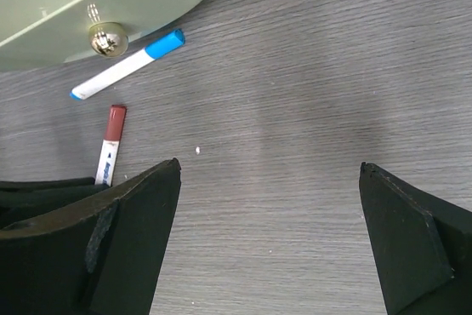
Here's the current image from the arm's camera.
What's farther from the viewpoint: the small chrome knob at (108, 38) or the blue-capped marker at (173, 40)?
The blue-capped marker.
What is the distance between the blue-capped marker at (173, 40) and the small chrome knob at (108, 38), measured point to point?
5.5 centimetres.
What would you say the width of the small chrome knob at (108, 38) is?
2.2 centimetres.
